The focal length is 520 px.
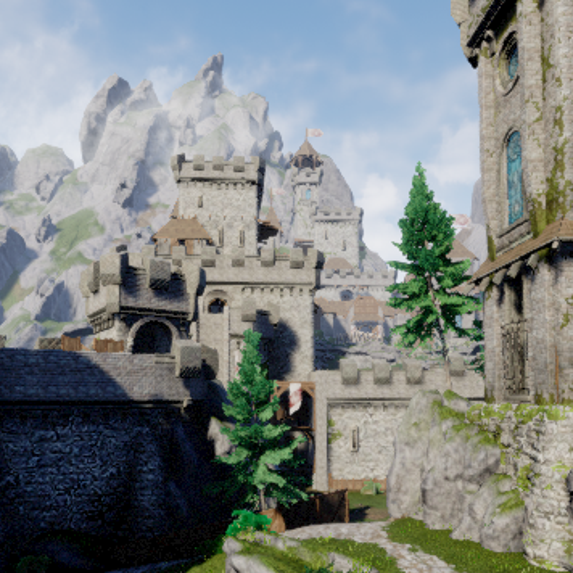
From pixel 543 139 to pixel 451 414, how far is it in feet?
41.3

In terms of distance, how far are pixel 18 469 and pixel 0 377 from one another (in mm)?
4593

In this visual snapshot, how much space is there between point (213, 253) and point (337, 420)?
21.0 metres

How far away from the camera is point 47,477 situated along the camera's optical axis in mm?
24694

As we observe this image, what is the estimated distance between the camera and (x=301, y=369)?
52523 mm

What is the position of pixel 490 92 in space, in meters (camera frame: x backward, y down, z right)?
(-24.75, -8.35, 9.06)

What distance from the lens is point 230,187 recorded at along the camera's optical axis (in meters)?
68.9

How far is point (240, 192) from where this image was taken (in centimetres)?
6893

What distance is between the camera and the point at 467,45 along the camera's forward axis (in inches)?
1049

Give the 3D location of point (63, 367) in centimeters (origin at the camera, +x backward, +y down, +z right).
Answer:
(-2584, 425, -1135)

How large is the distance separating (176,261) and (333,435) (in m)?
23.4

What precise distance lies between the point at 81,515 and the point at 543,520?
2172 cm

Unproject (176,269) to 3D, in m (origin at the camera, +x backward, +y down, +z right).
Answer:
(-37.59, -0.95, -7.90)

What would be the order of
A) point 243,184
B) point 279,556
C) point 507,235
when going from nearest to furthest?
point 279,556 < point 507,235 < point 243,184

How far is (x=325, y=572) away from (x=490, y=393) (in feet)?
40.8

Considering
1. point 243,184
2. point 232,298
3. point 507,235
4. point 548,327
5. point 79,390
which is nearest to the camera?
point 548,327

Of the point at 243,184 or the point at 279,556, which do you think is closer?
the point at 279,556

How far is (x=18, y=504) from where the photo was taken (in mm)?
23721

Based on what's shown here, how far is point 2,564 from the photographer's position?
2173cm

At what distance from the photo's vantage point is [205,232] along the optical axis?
6546 cm

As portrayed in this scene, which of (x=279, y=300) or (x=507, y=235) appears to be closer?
(x=507, y=235)

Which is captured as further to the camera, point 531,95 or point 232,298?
point 232,298

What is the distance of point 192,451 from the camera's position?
28473mm
